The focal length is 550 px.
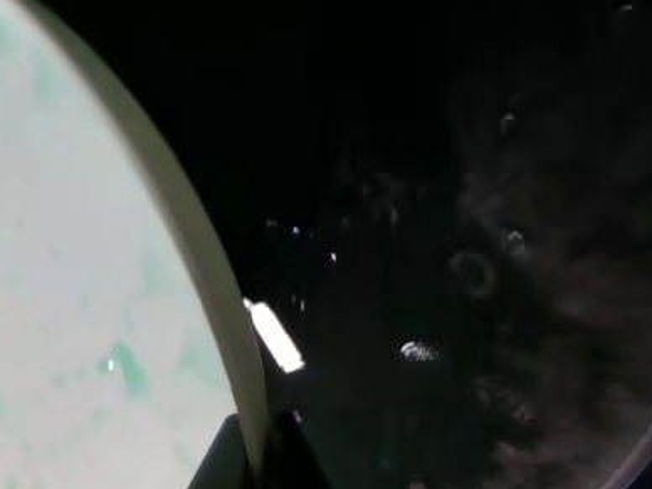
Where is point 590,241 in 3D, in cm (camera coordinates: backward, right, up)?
(-13.6, 6.1, 0.1)

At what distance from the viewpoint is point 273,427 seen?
83 mm

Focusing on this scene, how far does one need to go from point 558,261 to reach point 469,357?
0.112 feet

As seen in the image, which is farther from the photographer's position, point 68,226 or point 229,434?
point 68,226

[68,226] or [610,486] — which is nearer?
[68,226]

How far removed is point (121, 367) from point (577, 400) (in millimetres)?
121

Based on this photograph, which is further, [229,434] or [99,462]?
[99,462]

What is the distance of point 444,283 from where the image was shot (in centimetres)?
14.3

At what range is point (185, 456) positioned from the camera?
0.411 ft

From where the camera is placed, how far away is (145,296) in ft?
0.379

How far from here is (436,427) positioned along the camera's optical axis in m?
0.165

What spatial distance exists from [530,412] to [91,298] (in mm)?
122

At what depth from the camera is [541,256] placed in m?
0.138

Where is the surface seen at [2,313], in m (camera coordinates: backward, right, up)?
(-0.134, -0.086, -0.018)

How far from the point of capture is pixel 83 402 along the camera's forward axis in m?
0.133

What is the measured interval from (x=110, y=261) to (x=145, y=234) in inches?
0.53

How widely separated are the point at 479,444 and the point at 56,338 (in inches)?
4.86

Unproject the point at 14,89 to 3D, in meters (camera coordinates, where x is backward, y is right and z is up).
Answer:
(-0.113, -0.069, 0.034)

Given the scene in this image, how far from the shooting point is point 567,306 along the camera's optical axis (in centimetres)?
14.4

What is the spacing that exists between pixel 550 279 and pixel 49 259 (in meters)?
0.122

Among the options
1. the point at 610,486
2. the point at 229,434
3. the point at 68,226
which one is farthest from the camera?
the point at 610,486

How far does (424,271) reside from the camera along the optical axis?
0.466 feet

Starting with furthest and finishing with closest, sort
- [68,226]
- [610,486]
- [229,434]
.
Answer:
1. [610,486]
2. [68,226]
3. [229,434]
